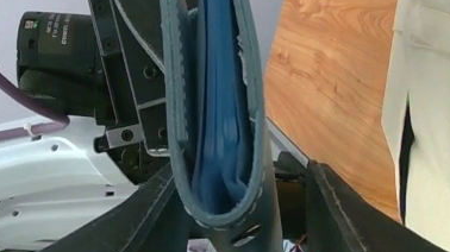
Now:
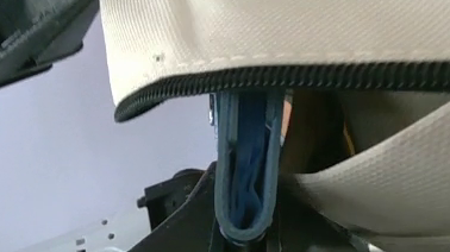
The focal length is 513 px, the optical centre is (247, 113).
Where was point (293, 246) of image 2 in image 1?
on the gripper
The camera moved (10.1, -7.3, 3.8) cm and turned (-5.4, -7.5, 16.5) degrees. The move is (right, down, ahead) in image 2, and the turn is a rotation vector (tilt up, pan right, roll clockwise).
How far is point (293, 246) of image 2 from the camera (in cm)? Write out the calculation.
In image 1: it moves with the camera, so can't triangulate
Depth by eye: about 8.5 cm
